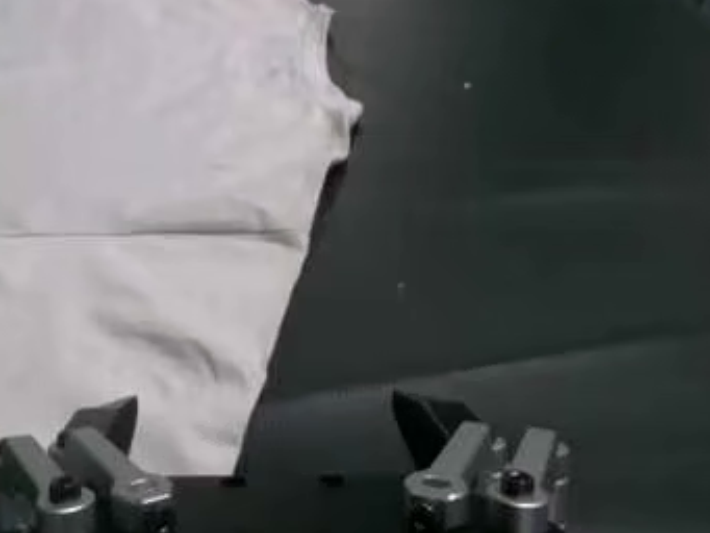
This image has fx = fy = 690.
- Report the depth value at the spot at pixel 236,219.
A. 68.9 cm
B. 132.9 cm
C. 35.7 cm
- C. 35.7 cm
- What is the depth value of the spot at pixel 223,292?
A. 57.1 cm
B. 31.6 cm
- B. 31.6 cm
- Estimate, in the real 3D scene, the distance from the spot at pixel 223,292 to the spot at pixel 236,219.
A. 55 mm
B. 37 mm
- A. 55 mm
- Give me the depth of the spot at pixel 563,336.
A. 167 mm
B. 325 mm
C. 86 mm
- B. 325 mm
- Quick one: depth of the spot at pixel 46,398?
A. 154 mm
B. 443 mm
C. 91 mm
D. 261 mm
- D. 261 mm
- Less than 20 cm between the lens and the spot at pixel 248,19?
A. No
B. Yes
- A. No
